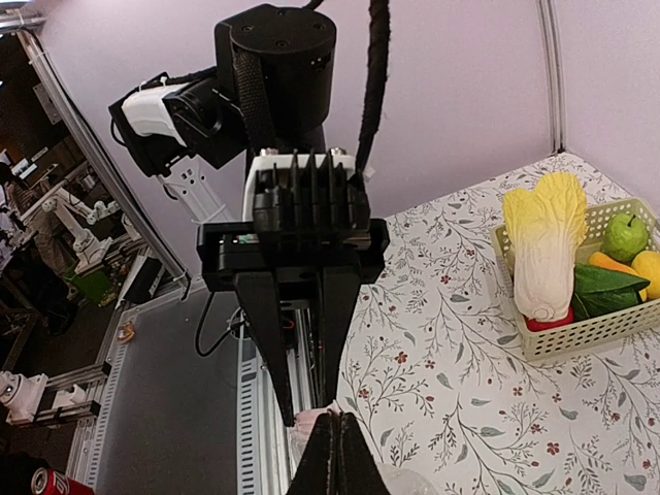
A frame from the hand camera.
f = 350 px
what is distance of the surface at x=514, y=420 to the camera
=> Around 363 mm.
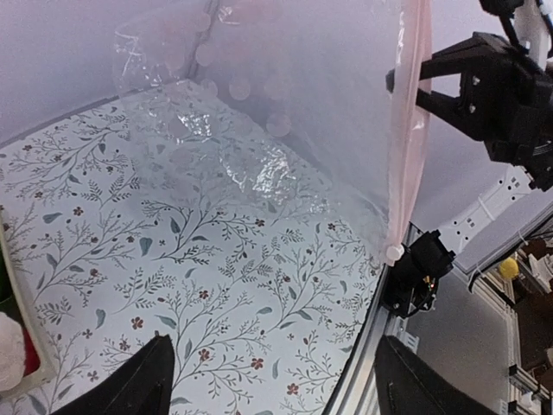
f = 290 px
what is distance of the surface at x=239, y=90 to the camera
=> Around 770 mm.
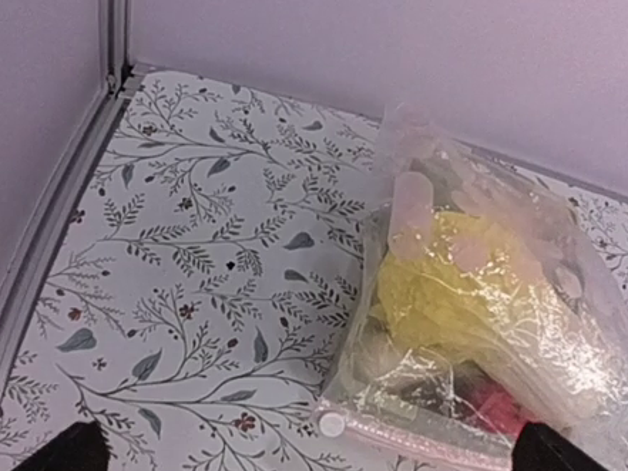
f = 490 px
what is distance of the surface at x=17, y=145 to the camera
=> Around 373 mm.
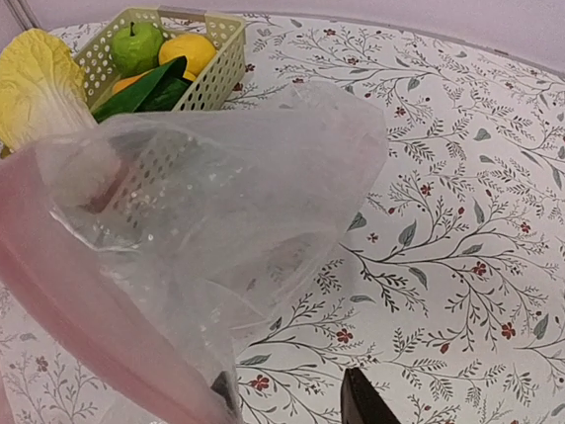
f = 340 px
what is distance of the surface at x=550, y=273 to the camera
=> Around 305 mm.
